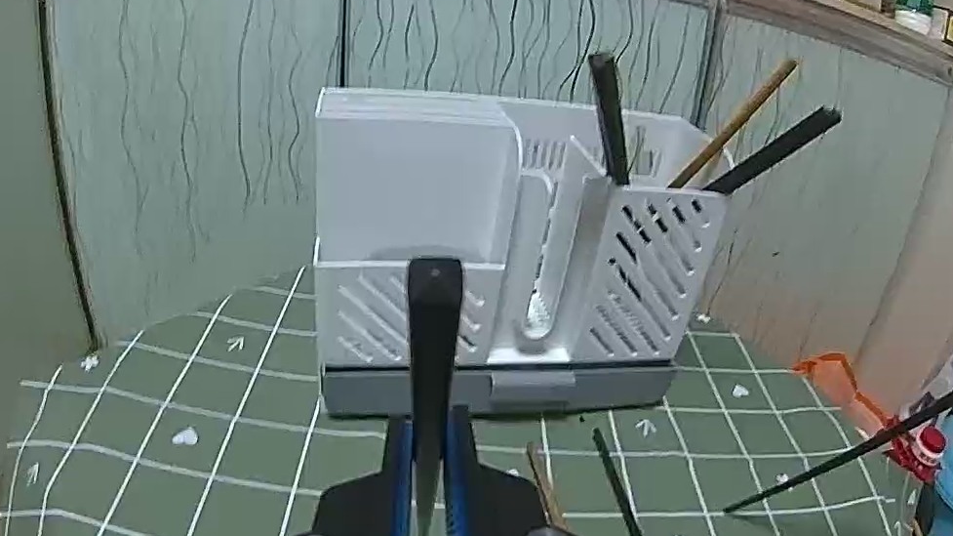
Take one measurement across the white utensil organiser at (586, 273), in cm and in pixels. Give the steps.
True size ≈ 19.0 cm
Opposite edges: (518, 408), (523, 100)
Size in pixels = √((523 − 518)² + (408 − 100)²) = 308 px
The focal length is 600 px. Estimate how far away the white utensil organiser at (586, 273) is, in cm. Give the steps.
Depth = focal length × true size ÷ size in pixels = 600 × 19.0 ÷ 308 = 37.0 cm
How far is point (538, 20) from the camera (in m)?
0.650
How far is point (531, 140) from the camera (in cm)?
37.0
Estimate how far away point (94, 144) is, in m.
0.765
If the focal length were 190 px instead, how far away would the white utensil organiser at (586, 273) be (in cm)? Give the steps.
Depth = focal length × true size ÷ size in pixels = 190 × 19.0 ÷ 308 = 11.7 cm
